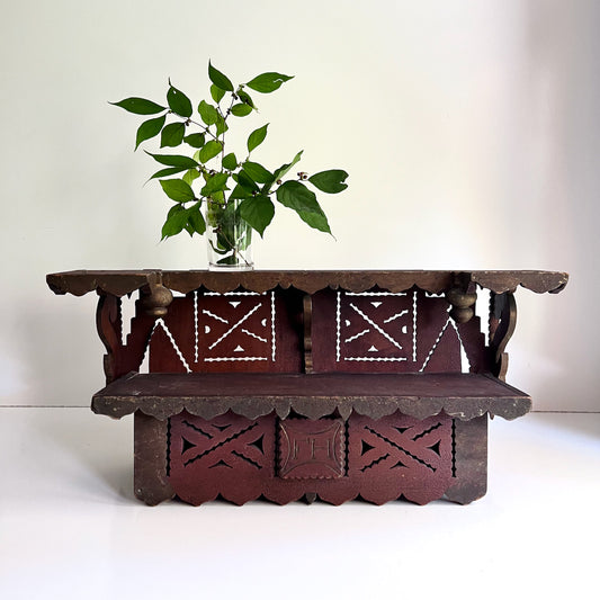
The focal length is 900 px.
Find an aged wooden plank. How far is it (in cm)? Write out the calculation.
Position in the image: (298, 278)
Edge pixels: (46, 278), (564, 278)
Size in pixels = 564 − 46 = 518 px
True size ≈ 73.8 cm
Depth = focal length × true size / size in pixels = 900 × 73.8 / 518 = 128.2 cm
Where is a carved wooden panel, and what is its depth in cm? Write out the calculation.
Position in the image: (311, 458)
Edge pixels: (169, 458), (450, 458)
Size in pixels = 450 − 169 = 281 px
True size ≈ 39.7 cm
Depth = focal length × true size / size in pixels = 900 × 39.7 / 281 = 127.2 cm
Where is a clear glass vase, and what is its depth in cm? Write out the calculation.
Position in the image: (227, 238)
Edge pixels: (218, 202), (235, 270)
Size in pixels = √((235 − 218)² + (270 − 202)²) = 70 px
True size ≈ 10.7 cm
Depth = focal length × true size / size in pixels = 900 × 10.7 / 70 = 137.6 cm
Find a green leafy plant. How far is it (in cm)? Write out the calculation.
Position in the image: (223, 166)
Edge pixels: (126, 98), (329, 231)
Size in pixels = √((329 − 126)² + (231 − 98)²) = 243 px
True size ≈ 36.6 cm
Depth = focal length × true size / size in pixels = 900 × 36.6 / 243 = 135.6 cm
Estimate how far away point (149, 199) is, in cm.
175.4
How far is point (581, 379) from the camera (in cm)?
177.9
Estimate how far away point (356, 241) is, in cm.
175.7
